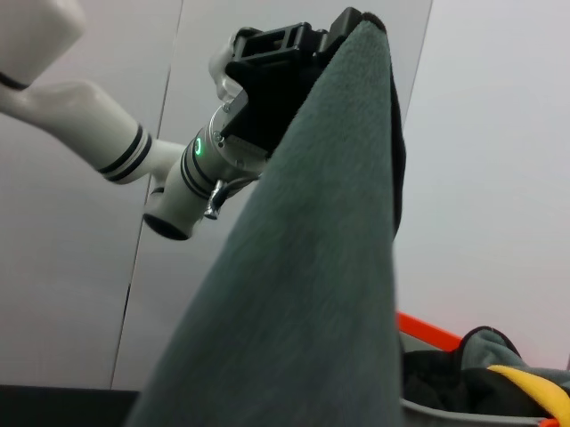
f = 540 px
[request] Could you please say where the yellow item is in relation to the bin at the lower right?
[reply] The yellow item is in the bin, next to some dark fabric.
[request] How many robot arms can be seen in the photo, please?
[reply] One
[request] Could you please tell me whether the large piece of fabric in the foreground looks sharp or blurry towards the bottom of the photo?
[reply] Soft and blurry
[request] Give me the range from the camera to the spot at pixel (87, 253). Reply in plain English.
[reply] Around 0.760 meters.
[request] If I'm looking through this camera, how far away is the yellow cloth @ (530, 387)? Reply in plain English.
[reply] Looks like 0.465 meters.
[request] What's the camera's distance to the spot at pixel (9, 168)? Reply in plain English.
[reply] The depth is 0.711 meters.
